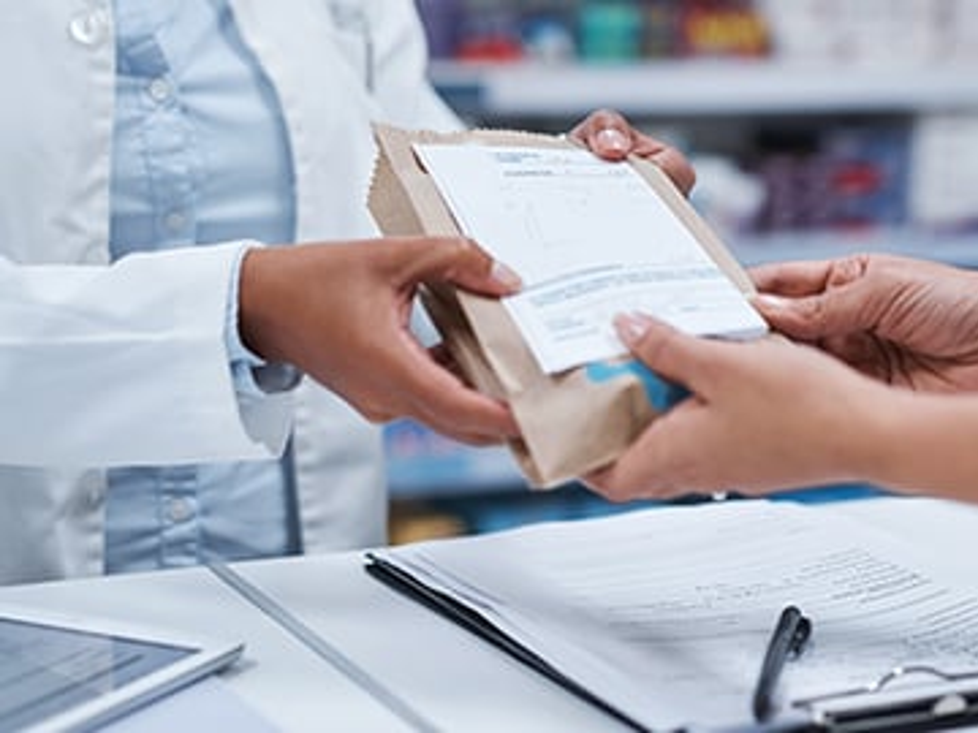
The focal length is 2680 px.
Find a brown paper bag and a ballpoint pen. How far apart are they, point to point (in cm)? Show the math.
Brown paper bag: at (493, 335), depth ≈ 139.4 cm
Ballpoint pen: at (778, 658), depth ≈ 133.2 cm
Difference across the image ≈ 21.7 cm
Depth difference = 139.4 - 133.2 = 6.2 cm
Total distance = sqrt(difference across the image^2 + depth difference^2) = sqrt(21.7^2 + 6.2^2) = 22.6 cm
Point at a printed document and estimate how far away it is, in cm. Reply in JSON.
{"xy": [585, 248], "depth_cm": 145.4}
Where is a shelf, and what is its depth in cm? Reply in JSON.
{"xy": [821, 88], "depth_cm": 306.1}
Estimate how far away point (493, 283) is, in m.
1.402
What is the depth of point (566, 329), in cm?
139.9
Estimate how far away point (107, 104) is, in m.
1.665
